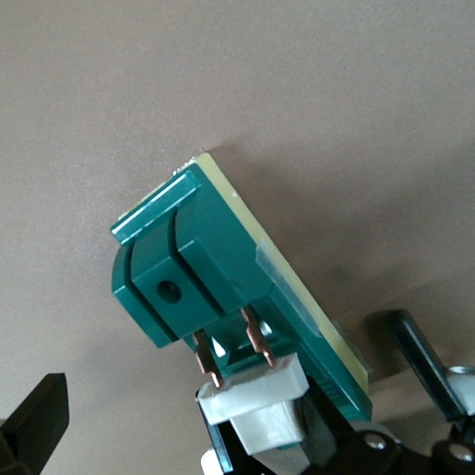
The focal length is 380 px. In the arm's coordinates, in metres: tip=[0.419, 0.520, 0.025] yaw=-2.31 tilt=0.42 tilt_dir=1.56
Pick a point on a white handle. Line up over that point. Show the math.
White handle: at (268, 406)
Going straight down, the gripper lands at: (200, 342)
Gap right in the image ≈ 0.039 m
Gap up in the image ≈ 0.014 m (measured parallel to the ground, though from here the point appears below the landing spot)
Image right, in the arm's axes = (cos(yaw), sin(yaw)) = (cos(-2.31), sin(-2.31)) = (-0.674, -0.739)
Image up, in the arm's axes = (-sin(yaw), cos(yaw)) = (0.739, -0.674)
Move = gap right · image right + gap up · image up = 0.039 · (-0.674, -0.739) + 0.014 · (0.739, -0.674) = (-0.016, -0.038) m
Goal = tip + move = (0.419, 0.520) + (-0.016, -0.038) = (0.403, 0.482) m
Distance to move = √((-0.016)² + (-0.038)²) = 0.041 m
Lined up before moving (within 0.02 m)? 0.041 ≥ 0.02, so no
